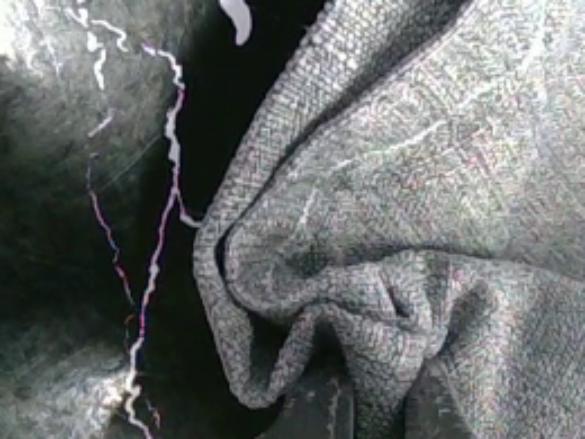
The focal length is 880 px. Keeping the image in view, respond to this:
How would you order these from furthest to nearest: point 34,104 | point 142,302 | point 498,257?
point 498,257 > point 142,302 > point 34,104

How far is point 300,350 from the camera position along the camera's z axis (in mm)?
140

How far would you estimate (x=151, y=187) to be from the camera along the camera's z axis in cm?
12.8

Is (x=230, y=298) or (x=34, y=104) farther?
(x=230, y=298)

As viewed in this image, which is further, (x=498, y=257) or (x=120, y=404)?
(x=498, y=257)

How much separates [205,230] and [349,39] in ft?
0.115

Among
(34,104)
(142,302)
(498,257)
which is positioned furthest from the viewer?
(498,257)

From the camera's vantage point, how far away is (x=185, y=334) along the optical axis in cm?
14.1

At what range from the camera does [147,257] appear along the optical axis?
132mm

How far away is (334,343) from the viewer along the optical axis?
140 mm

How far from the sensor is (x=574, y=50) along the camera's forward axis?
166 mm

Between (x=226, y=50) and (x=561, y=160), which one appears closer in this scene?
(x=226, y=50)

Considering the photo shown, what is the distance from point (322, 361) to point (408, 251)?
0.032 metres

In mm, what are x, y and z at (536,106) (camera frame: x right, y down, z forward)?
(47, -22, 165)

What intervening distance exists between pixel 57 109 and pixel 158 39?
0.016 metres

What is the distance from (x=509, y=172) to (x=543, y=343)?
3.4 centimetres

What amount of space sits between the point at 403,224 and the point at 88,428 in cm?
6.3

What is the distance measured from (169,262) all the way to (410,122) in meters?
0.046

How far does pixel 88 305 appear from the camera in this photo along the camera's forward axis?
129mm

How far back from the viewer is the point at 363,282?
0.147 meters

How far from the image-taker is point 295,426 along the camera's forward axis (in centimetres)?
10.6

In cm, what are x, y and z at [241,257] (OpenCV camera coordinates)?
(-0.7, 0.6, 13.6)

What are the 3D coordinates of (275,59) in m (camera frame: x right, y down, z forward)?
(-0.002, -0.023, 0.130)
